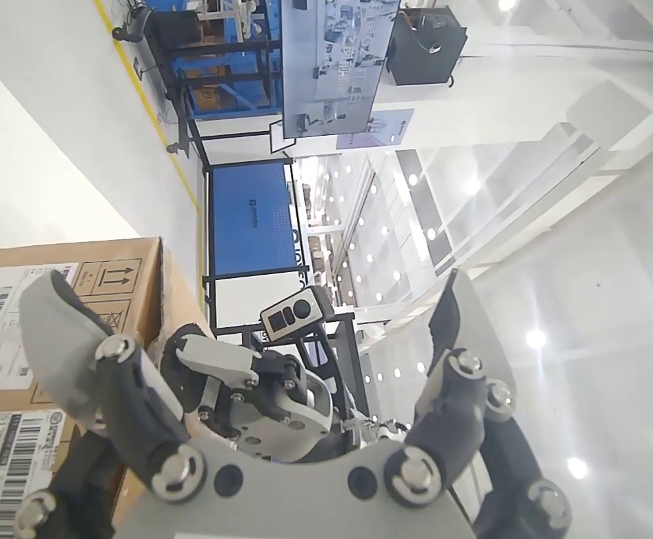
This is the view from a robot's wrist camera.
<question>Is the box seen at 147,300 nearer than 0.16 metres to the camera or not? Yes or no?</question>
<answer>no</answer>
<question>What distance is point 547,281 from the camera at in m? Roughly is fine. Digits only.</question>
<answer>6.9</answer>
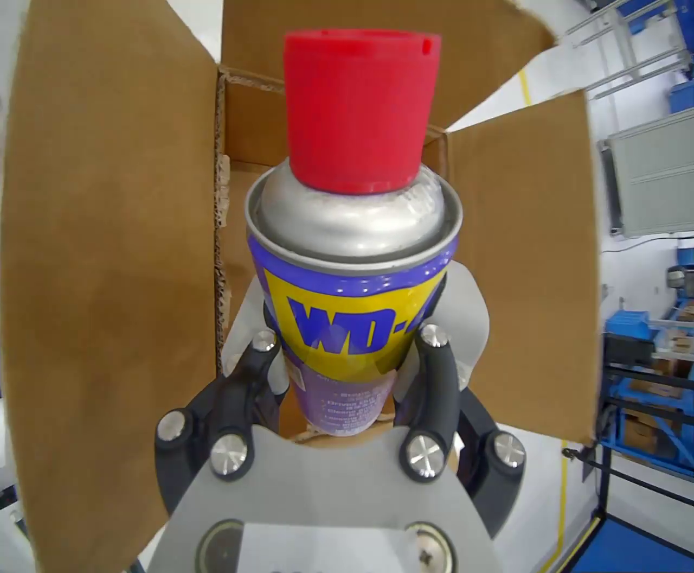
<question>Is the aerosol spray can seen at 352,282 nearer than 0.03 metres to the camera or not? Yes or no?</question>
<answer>no</answer>
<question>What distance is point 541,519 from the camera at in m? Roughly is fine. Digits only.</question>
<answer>1.7</answer>
